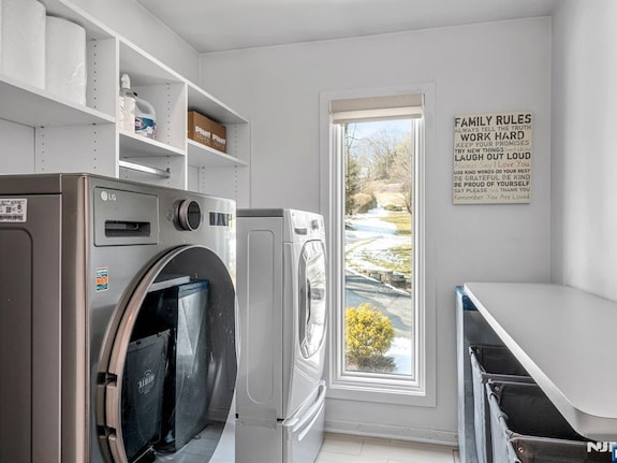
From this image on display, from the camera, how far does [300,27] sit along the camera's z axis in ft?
8.55

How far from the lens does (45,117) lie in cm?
157

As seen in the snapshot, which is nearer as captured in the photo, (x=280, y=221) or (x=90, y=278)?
(x=90, y=278)

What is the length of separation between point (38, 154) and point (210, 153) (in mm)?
948

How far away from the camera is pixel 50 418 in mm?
841

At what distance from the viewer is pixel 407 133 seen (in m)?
2.74

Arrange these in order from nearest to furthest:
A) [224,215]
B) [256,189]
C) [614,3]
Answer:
[224,215] → [614,3] → [256,189]

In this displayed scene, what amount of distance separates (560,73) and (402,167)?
0.94 metres

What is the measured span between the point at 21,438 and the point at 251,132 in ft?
7.58

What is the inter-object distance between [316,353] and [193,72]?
1949mm

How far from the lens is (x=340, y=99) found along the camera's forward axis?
108 inches

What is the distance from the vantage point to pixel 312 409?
2209 mm

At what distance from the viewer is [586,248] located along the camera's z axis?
1923 mm

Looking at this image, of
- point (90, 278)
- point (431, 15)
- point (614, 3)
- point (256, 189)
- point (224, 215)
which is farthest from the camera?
point (256, 189)

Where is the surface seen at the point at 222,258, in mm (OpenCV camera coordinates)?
(-257, 80, 1340)

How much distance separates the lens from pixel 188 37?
2.73 meters

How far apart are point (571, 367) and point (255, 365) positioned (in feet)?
4.54

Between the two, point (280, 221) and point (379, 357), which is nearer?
point (280, 221)

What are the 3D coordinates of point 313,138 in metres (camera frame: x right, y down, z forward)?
(0.03, -0.58, 2.80)

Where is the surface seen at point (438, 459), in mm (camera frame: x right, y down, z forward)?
(701, 1227, 2417)

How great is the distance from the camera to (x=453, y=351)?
2.59m

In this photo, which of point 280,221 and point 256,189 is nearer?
point 280,221

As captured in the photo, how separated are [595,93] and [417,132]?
3.34 feet
